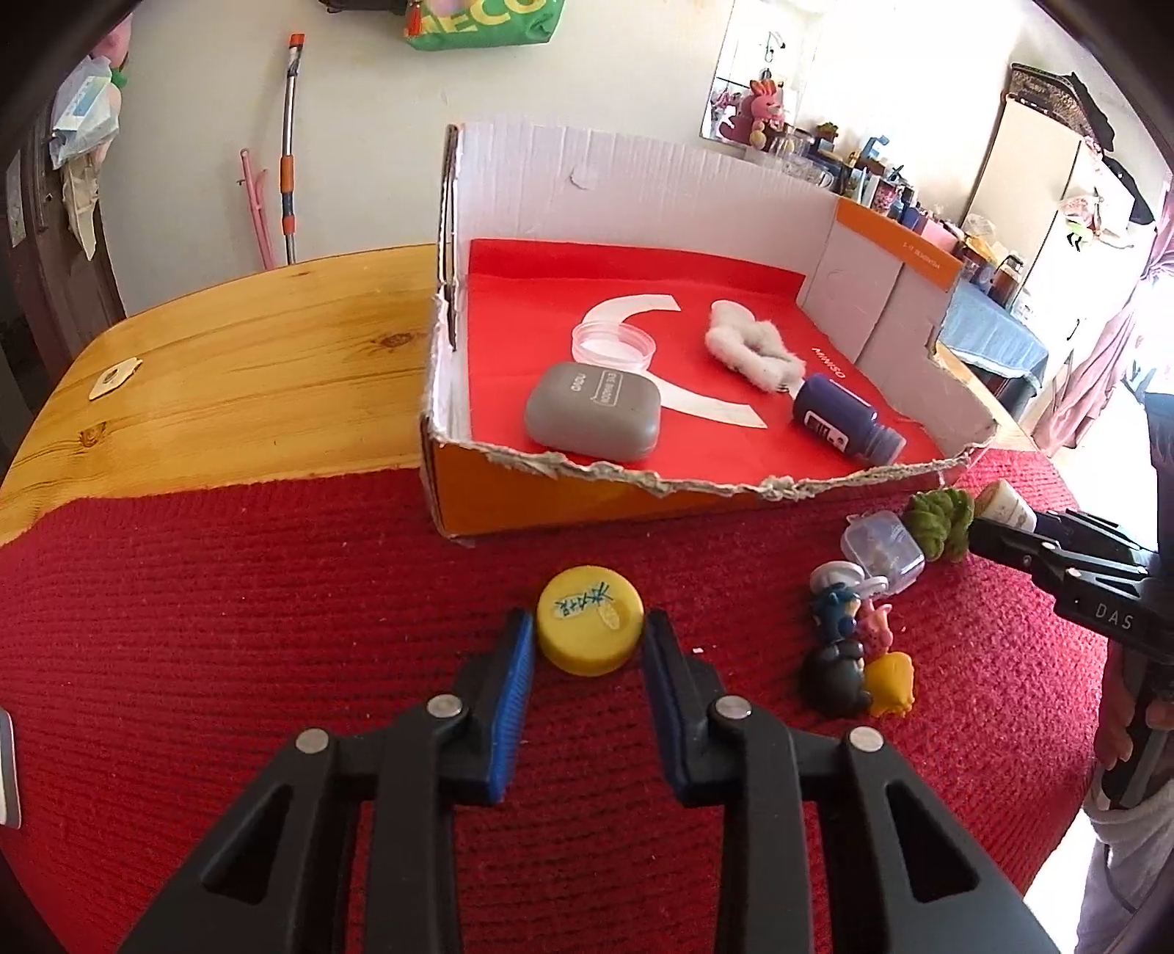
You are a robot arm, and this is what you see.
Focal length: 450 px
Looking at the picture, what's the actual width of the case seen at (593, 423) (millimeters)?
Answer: 47
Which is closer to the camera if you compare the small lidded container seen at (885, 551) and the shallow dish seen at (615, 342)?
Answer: small lidded container
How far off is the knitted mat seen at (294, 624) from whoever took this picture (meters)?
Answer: 0.114
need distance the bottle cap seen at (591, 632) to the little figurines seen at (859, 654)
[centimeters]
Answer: 8.3
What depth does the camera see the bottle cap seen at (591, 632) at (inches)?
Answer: 4.7
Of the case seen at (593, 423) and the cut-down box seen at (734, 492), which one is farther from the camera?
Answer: case
